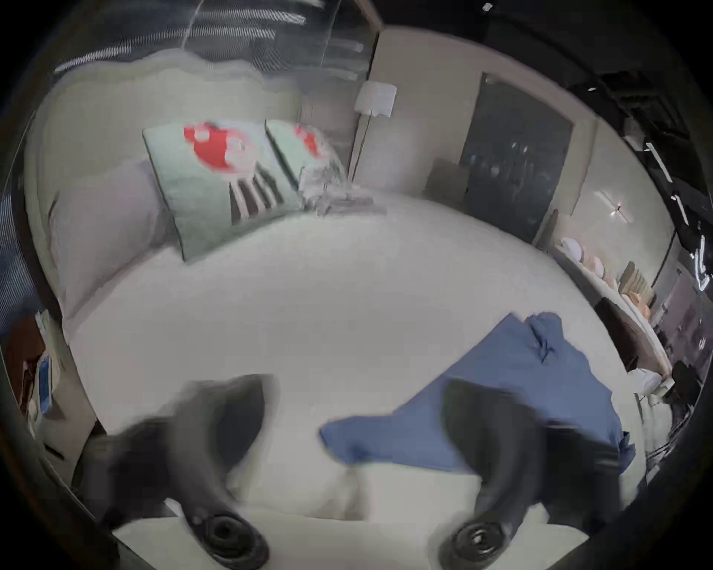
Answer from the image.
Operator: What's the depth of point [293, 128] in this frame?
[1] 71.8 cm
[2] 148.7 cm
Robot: [1]
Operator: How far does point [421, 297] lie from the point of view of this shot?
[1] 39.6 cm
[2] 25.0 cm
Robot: [1]
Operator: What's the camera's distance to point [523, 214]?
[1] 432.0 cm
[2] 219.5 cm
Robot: [2]
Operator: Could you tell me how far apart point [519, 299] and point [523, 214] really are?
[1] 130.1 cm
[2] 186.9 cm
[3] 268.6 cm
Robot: [3]
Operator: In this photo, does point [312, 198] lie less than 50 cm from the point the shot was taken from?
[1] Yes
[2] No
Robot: [2]
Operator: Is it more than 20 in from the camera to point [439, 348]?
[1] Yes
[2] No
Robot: [2]
